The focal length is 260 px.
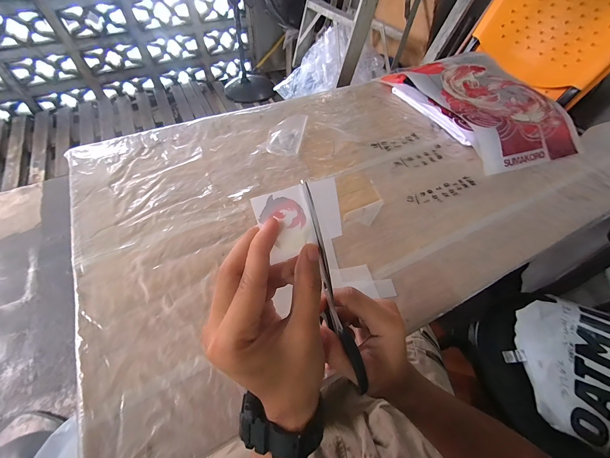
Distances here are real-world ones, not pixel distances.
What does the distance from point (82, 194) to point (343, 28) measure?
1230 millimetres

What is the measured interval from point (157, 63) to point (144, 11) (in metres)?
0.32

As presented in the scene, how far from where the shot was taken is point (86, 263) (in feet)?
1.21

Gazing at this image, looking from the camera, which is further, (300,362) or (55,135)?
(55,135)

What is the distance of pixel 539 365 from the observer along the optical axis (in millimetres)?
598

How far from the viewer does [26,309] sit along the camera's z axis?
108.4 cm

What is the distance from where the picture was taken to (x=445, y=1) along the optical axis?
1.30 meters

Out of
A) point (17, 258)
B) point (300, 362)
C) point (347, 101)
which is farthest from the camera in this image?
point (17, 258)

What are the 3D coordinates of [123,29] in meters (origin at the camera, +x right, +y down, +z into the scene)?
(-1.274, -1.394, 1.810)

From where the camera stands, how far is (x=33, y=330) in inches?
41.37

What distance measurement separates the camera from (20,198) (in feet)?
4.69

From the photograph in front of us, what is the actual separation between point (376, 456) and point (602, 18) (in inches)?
54.10

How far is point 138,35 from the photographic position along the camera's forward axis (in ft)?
6.13

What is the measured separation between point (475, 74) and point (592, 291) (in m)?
0.66

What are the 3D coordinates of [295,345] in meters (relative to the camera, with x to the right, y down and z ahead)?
(-0.006, 0.075, 0.167)

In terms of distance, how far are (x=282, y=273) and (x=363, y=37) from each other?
122.8 centimetres

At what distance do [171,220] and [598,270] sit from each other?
100.2cm

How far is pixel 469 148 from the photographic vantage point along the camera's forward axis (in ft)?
1.75

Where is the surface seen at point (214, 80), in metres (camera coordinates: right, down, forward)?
(-0.796, -1.299, 2.268)

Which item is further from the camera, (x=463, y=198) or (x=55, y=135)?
(x=55, y=135)

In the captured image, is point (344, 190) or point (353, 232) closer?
point (353, 232)

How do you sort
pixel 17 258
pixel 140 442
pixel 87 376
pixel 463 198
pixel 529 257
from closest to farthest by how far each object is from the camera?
pixel 140 442 → pixel 87 376 → pixel 529 257 → pixel 463 198 → pixel 17 258

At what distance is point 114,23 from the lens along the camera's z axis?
1.76 metres
